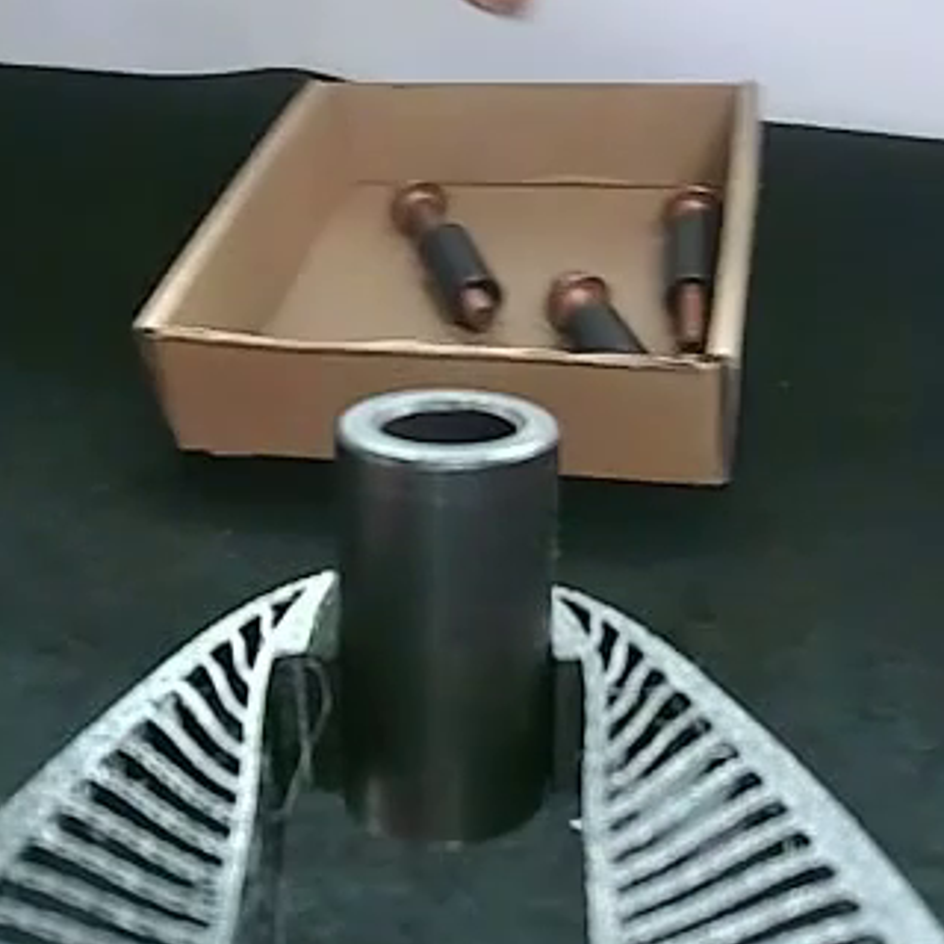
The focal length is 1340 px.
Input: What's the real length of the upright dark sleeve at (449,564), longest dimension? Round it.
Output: About 4 cm
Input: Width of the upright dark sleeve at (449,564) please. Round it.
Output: About 2 cm
